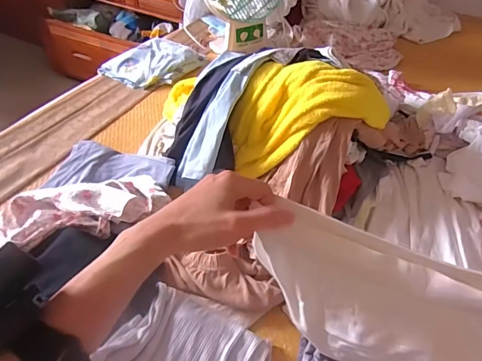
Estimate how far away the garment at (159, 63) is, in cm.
116.1
